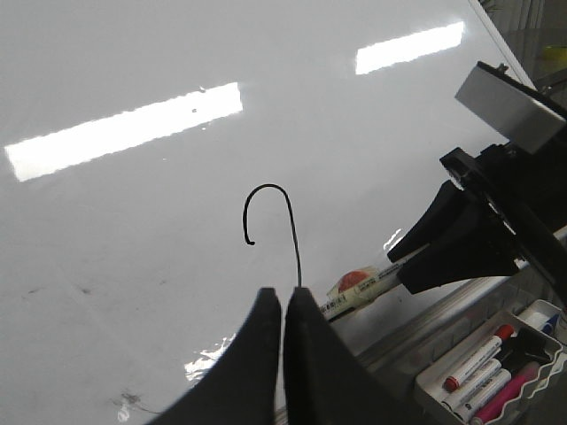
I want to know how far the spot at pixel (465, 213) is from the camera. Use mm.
around 291 millimeters

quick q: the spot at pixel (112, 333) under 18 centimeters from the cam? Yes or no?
no

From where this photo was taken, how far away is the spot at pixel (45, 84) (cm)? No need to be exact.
around 33 centimeters

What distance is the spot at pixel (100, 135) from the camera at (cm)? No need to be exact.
around 33 centimeters

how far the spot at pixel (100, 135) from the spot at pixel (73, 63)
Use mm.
around 63 millimeters

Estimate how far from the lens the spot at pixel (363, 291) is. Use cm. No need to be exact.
around 32 centimeters

